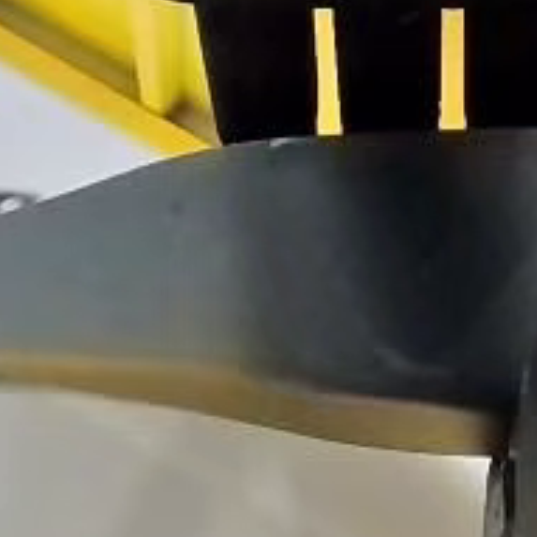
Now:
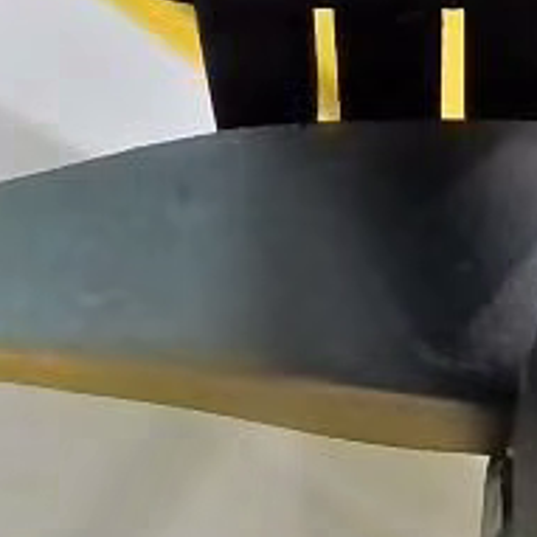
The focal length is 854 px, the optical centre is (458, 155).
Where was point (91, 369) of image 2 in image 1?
moved
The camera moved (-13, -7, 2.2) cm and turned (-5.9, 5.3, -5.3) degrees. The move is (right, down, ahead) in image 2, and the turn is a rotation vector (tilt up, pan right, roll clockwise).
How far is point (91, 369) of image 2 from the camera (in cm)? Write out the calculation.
Same point in image 1: it moved, so can't triangulate
Estimated depth ≈ 10.4 cm
